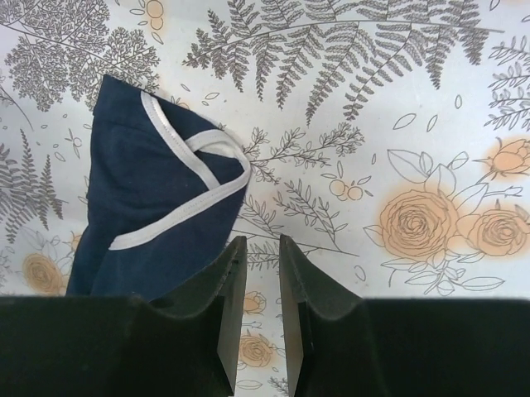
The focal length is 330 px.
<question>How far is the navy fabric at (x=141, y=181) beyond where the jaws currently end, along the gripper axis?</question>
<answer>6.3 cm</answer>
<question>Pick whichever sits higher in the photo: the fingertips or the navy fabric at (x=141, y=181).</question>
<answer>the navy fabric at (x=141, y=181)</answer>
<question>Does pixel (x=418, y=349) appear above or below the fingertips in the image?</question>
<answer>below</answer>
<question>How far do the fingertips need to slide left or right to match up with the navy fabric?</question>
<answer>7.9 cm to the left</answer>
